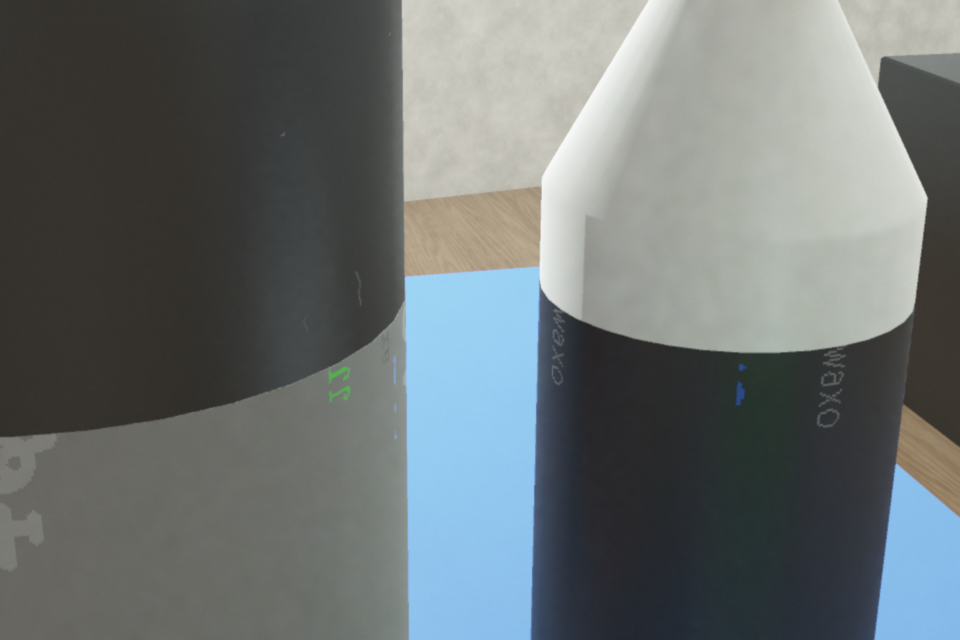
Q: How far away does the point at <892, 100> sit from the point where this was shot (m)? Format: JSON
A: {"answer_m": 2.30}
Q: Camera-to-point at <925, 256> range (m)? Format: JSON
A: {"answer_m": 2.24}
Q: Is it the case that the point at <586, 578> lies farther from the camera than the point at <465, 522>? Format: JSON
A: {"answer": false}
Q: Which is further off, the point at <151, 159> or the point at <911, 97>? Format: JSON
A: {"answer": "point at <911, 97>"}
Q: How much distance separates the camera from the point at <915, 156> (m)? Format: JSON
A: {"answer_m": 2.25}
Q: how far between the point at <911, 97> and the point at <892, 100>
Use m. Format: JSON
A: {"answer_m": 0.06}
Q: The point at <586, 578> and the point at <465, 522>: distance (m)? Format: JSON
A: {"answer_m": 0.16}
